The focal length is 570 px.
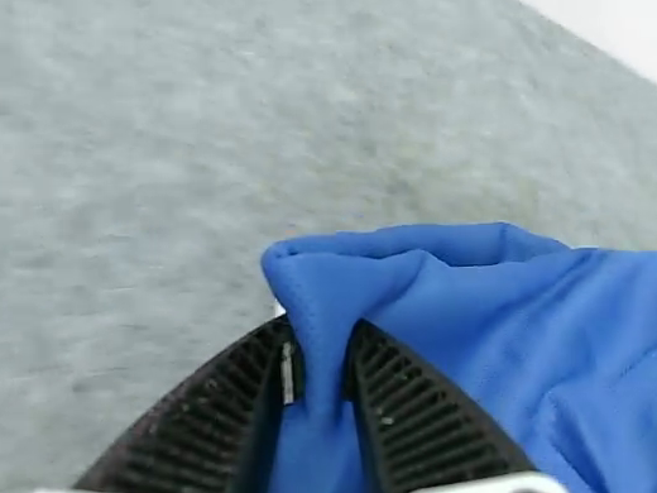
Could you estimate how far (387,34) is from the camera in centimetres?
33.5

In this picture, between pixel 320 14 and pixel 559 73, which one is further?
pixel 559 73

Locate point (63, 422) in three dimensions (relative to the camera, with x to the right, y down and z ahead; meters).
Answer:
(-0.102, 0.068, 0.226)

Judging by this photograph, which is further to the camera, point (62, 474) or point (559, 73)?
point (559, 73)

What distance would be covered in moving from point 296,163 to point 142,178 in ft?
0.253

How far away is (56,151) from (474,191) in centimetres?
22.9

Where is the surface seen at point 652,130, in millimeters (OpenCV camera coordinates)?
(253, -90, 443)

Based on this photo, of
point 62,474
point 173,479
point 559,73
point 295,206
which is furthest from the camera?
point 559,73

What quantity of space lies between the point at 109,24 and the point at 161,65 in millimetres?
27

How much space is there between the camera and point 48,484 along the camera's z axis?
0.722 ft

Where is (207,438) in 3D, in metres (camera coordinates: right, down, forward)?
(-0.019, 0.030, 0.092)

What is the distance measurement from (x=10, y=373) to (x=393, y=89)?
9.33 inches

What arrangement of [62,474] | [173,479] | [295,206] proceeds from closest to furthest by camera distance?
[173,479], [62,474], [295,206]

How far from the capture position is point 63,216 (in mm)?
237

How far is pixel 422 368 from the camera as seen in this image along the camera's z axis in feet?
0.368

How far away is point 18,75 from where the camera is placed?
238 millimetres

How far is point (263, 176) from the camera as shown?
28.3 cm

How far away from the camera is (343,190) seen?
0.304 m

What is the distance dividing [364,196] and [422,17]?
0.126 meters

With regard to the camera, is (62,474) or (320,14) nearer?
(62,474)

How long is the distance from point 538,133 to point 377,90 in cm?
12.8

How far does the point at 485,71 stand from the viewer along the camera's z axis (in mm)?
369

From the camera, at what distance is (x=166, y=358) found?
0.811 feet
